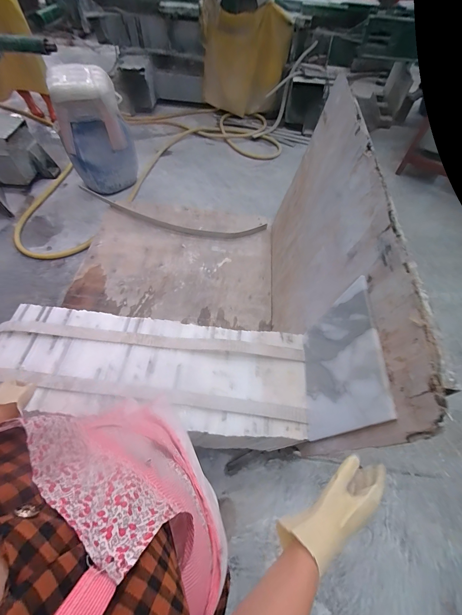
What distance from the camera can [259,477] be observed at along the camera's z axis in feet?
3.600

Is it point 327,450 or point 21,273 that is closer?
point 327,450

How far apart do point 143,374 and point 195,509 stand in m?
0.447

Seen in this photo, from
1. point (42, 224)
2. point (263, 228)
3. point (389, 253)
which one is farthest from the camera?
point (42, 224)

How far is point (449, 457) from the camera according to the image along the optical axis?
1.081m

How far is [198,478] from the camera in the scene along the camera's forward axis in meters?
0.461

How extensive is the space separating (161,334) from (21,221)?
1.734 m

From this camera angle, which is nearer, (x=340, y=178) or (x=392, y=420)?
(x=392, y=420)

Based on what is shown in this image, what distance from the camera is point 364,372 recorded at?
21.27 inches

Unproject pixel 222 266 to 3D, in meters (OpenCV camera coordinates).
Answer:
(-0.045, -0.212, 1.411)

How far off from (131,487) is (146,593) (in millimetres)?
70

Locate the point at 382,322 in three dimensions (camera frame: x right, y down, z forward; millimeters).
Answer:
(295, 28, 537)

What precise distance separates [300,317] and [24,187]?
2243 millimetres

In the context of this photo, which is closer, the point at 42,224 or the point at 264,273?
the point at 264,273

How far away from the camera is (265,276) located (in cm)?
137.9

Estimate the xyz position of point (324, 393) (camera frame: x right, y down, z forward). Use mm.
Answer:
(230, 212, 681)

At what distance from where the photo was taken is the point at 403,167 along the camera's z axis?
7.373ft

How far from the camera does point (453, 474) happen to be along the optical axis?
3.605 ft

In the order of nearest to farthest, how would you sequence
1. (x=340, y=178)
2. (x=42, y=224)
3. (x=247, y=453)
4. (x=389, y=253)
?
(x=389, y=253)
(x=340, y=178)
(x=247, y=453)
(x=42, y=224)

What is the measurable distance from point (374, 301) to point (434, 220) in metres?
1.843

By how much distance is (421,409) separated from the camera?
0.411 m

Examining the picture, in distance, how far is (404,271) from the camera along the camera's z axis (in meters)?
0.499

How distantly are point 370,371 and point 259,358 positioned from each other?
13.51 inches
